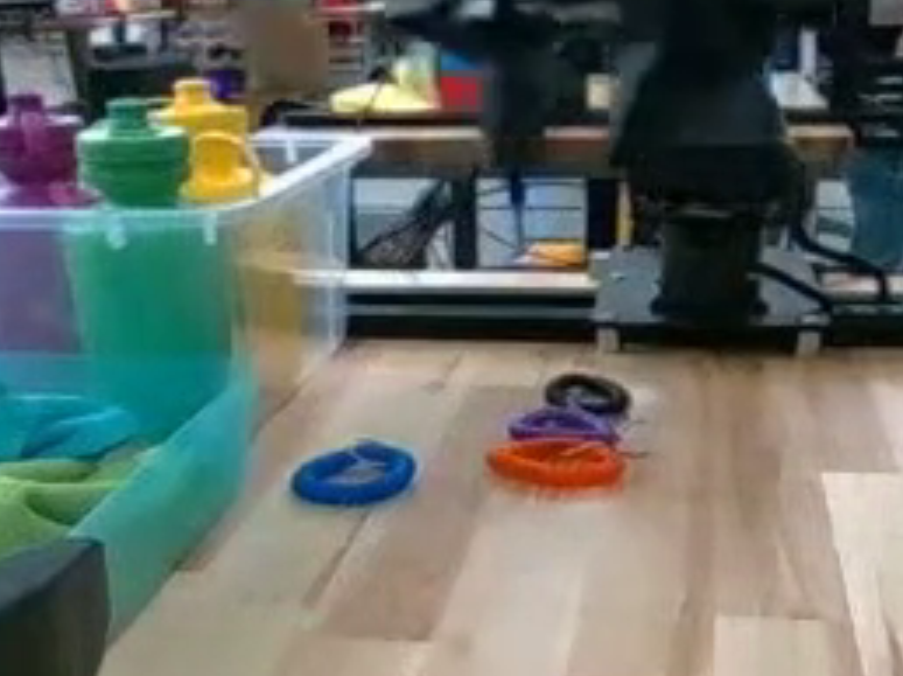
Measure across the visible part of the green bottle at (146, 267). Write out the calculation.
True size ≈ 8.8 cm
Endpoints: (70, 281), (232, 253)
Size in pixels = √((232 - 70)² + (281 - 253)²) = 164 px
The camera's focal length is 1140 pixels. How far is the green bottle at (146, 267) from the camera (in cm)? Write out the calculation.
Depth = focal length × true size / size in pixels = 1140 × 8.8 / 164 = 61.2 cm
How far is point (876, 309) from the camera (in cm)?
75.2
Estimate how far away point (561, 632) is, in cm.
45.0
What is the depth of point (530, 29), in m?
0.491
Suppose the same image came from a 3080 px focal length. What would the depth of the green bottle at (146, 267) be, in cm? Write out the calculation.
Depth = focal length × true size / size in pixels = 3080 × 8.8 / 164 = 165.3 cm
